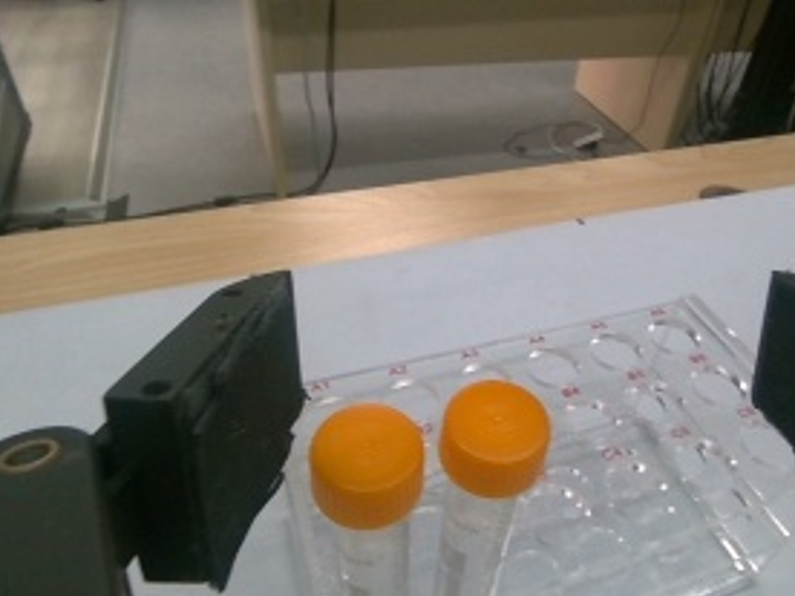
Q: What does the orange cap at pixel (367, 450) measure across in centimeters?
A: 1.9 centimeters
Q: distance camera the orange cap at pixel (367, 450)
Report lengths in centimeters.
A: 11.1 centimeters
